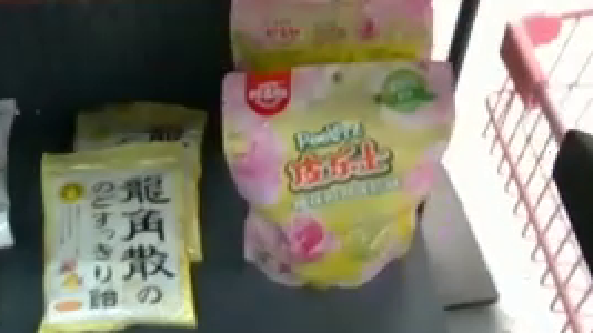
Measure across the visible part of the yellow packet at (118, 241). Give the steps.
Actual size: about 12.0 cm
Edge pixels: (46, 246), (183, 238)
Size in pixels = sqrt((183 - 46)^2 + (246 - 238)^2) = 137 px
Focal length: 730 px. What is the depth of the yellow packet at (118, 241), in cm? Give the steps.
Depth = focal length * actual size / size in pixels = 730 * 12.0 / 137 = 63.9 cm
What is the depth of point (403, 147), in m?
0.541
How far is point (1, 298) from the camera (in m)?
0.626
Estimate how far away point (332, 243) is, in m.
0.594
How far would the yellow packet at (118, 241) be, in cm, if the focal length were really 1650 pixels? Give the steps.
Depth = focal length * actual size / size in pixels = 1650 * 12.0 / 137 = 144.5 cm
